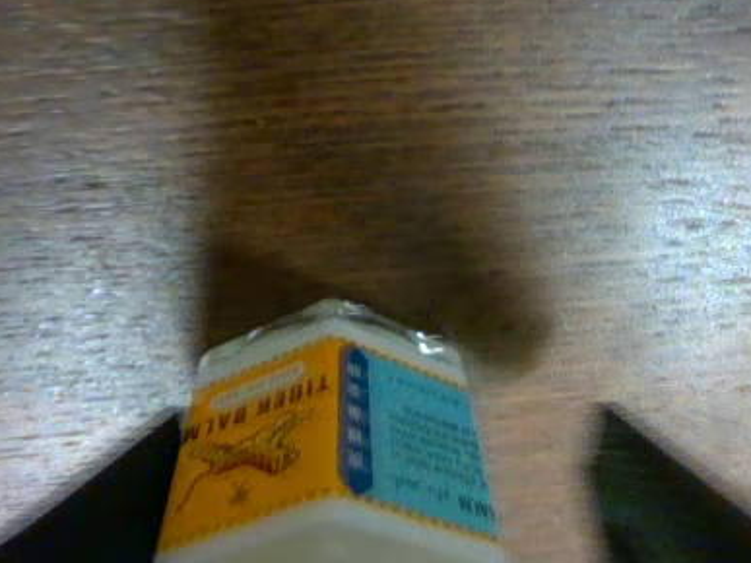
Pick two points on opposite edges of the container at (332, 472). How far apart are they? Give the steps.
True span ≈ 3.8 cm
Opposite edges: (183, 431), (476, 431)
Span in pixels = 476 - 183 = 293 px
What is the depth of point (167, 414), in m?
0.103
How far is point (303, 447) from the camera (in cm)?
6.8
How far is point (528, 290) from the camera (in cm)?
9.3
